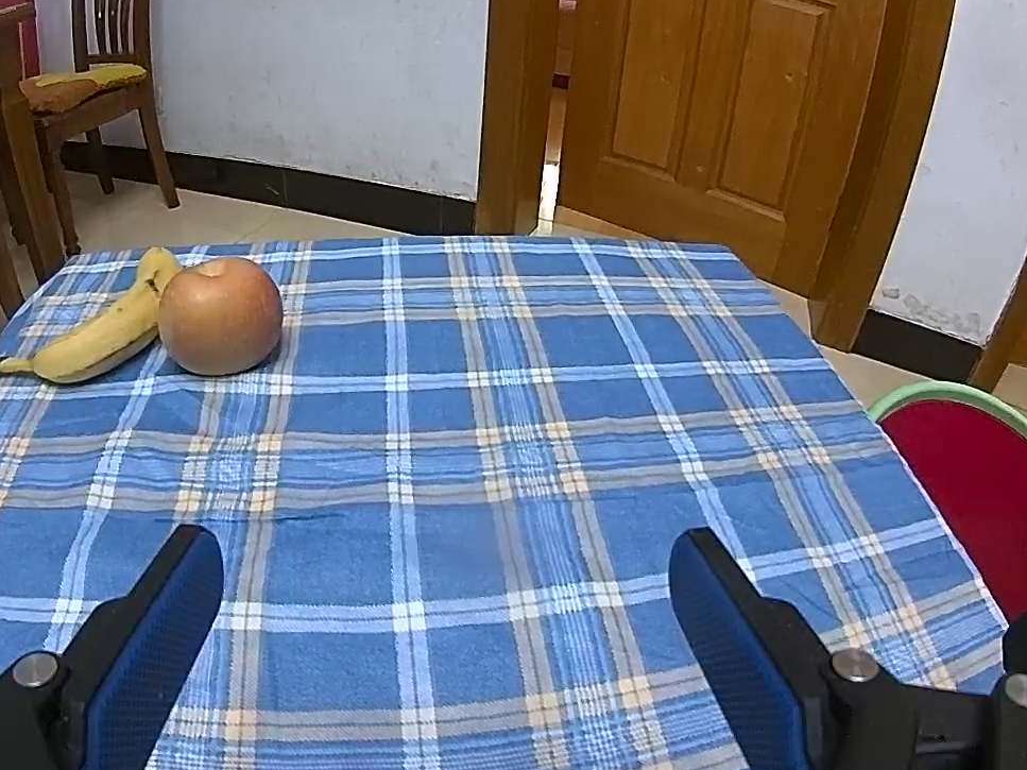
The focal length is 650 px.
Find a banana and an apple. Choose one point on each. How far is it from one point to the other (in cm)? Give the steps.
Banana: pixel (125, 328), depth: about 35.4 cm
Apple: pixel (220, 309), depth: about 33.3 cm
Gap in the image plane: about 7.1 cm
Depth gap = 35.4 - 33.3 = 2.1 cm
Total distance = sqrt(gap in the image plane^2 + depth gap^2) = sqrt(7.1^2 + 2.1^2) = 7.4 cm
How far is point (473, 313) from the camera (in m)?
0.43
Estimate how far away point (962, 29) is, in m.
0.87
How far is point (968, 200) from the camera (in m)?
1.06
